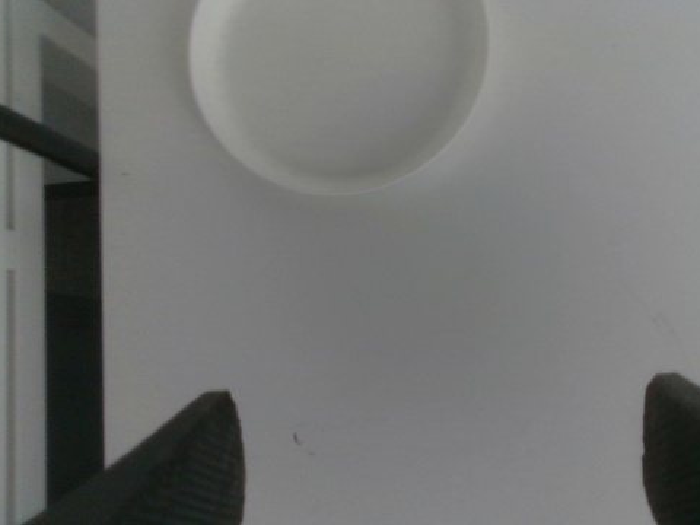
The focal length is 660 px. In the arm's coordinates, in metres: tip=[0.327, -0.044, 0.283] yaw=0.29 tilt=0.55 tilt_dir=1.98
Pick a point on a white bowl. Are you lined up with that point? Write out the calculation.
White bowl: at (339, 88)
Spot straight below the gripper: (474, 399)
Offset right in the image ≈ -0.077 m
Offset up in the image ≈ 0.194 m
Image right, in the arm's axes = (cos(yaw), sin(yaw)) = (cos(0.29), sin(0.29)) = (0.958, 0.286)
Image up, in the arm's axes = (-sin(yaw), cos(yaw)) = (-0.286, 0.958)
Move = offset right · image right + offset up · image up = -0.077 · (0.958, 0.286) + 0.194 · (-0.286, 0.958) = (-0.129, 0.164) m
New position = tip + move = (0.327, -0.044) + (-0.129, 0.164) = (0.198, 0.120) m
Length of the move = √((-0.129)² + 0.164²) = 0.209 m
Lined up (within 0.02 m)? 0.209 ≥ 0.02, so no
